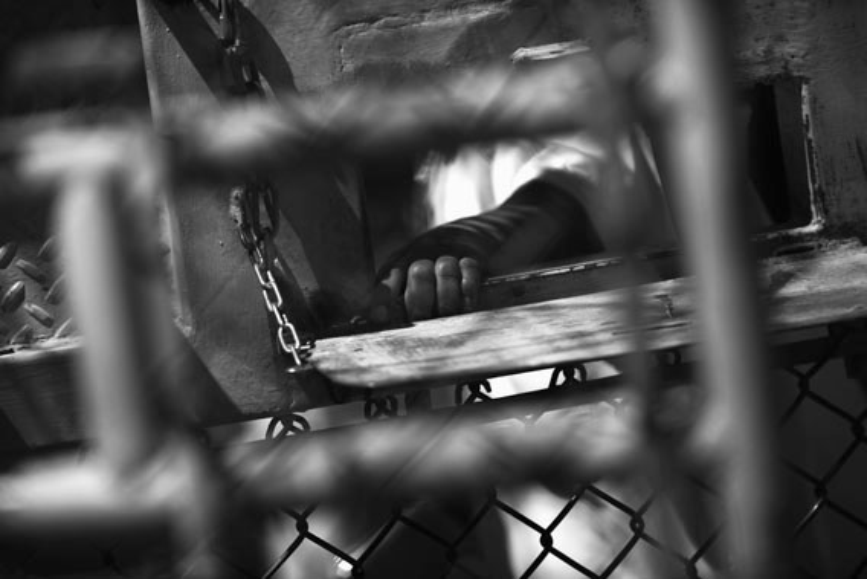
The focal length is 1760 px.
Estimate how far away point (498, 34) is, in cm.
148.4
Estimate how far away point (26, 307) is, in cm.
137.3
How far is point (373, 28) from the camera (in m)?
1.471
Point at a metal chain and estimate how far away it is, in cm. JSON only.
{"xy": [263, 266], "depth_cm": 128.6}
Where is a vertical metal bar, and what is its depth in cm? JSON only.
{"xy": [112, 315], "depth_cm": 79.9}
